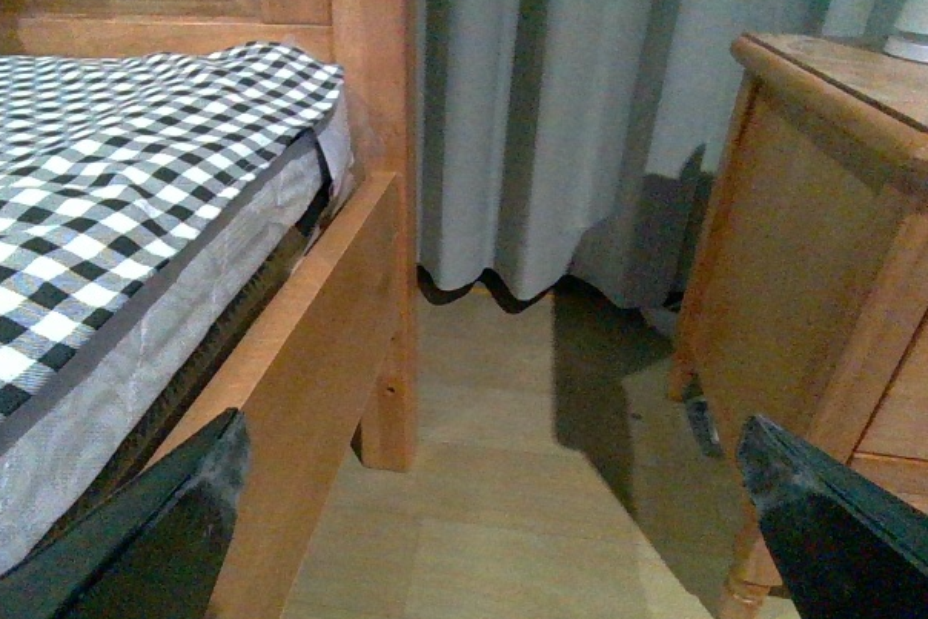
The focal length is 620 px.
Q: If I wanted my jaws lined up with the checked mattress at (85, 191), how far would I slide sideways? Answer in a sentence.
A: Relative to the jaws, the side-to-side position of the checked mattress at (85, 191) is 15.6 centimeters to the left.
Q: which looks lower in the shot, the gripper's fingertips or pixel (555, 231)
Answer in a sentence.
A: The gripper's fingertips are lower in the shot.
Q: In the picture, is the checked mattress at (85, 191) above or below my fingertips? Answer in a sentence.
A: In the picture, the checked mattress at (85, 191) is above the fingertips.
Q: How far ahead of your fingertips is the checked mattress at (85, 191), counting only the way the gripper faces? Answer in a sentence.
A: Moving straight along its axis, the tool tip reaches the level of the checked mattress at (85, 191) after 16.8 centimeters.
